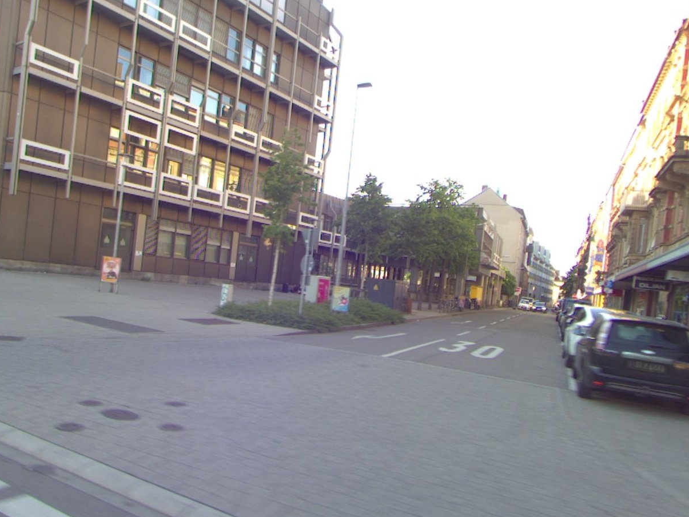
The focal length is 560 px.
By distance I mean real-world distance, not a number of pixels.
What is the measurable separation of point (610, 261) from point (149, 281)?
50123 mm

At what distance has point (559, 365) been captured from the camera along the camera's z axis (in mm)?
15162

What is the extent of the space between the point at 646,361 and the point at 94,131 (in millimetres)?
26055

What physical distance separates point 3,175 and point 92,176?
4.34 m

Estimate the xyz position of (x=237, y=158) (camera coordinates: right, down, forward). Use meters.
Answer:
(-6.92, -6.16, 35.91)

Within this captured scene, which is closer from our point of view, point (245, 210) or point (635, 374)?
point (635, 374)

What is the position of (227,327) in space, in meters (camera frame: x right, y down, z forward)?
(-3.02, 1.72, 14.23)

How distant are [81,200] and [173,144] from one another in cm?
665

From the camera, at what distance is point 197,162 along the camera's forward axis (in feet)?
109

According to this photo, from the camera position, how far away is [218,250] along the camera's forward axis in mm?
35262

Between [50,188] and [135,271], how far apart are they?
631 centimetres

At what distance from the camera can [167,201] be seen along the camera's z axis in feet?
98.6

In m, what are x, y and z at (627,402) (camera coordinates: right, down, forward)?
(4.88, 2.42, 10.16)

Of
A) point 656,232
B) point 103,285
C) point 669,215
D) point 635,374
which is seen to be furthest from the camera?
point 656,232

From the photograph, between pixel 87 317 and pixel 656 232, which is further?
pixel 656 232

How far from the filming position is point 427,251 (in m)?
39.3

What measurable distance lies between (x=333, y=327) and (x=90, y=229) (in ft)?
52.4

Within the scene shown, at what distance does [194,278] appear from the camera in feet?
110

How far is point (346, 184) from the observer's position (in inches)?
836

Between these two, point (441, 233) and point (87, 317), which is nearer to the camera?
point (87, 317)

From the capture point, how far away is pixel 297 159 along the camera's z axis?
1790 cm

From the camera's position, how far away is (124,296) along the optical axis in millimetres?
19511

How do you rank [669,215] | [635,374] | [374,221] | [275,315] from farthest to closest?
[669,215]
[374,221]
[275,315]
[635,374]
